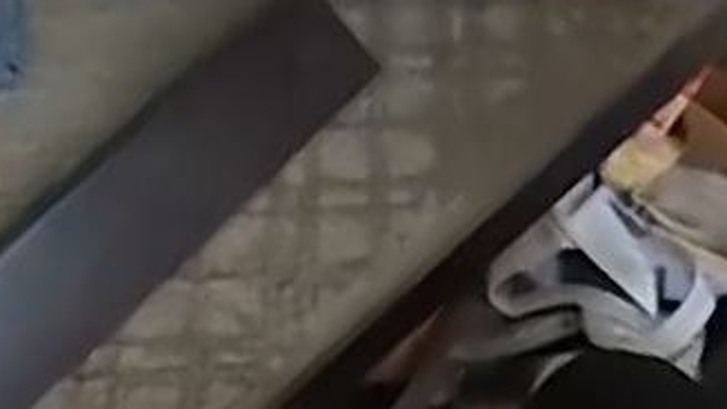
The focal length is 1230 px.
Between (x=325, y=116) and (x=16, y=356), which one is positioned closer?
(x=16, y=356)

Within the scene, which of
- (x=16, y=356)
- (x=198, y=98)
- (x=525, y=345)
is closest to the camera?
(x=16, y=356)

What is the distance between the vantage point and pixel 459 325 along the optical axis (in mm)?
962

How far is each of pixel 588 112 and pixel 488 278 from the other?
23.06 inches

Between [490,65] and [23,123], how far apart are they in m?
0.14

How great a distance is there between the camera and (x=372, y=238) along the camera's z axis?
1.168ft

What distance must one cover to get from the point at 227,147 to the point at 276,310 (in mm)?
53

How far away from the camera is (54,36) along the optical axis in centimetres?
40.7

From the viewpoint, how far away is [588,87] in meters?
0.38

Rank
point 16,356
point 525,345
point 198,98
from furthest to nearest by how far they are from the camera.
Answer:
point 525,345, point 198,98, point 16,356

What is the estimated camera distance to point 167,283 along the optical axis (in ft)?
1.16

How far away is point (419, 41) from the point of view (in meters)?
0.40

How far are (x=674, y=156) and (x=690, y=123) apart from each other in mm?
30

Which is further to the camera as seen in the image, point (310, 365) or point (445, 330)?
point (445, 330)

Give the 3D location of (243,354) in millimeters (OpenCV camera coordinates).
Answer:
(-33, 41, 341)

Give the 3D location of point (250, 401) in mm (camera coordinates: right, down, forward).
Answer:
(-31, 54, 336)

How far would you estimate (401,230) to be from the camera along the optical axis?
0.36 meters

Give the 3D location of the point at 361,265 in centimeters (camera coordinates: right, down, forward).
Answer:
(-0.1, 1.7, 35.2)

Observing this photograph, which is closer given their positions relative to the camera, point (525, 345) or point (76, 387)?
point (76, 387)

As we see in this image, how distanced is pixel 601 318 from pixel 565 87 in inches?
23.14

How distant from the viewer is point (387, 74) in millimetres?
386

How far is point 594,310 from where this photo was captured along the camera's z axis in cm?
94.1

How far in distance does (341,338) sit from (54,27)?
14.8cm
